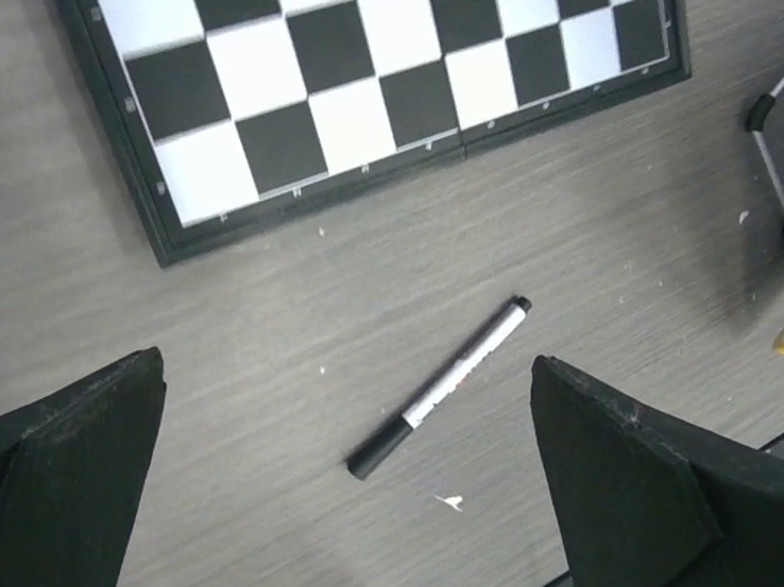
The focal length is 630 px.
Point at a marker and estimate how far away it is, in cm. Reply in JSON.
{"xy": [379, 446], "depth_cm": 34.8}
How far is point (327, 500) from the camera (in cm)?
35.0
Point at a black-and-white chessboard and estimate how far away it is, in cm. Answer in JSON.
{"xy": [303, 62], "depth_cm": 27.7}
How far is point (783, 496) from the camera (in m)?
0.063
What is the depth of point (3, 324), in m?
0.271
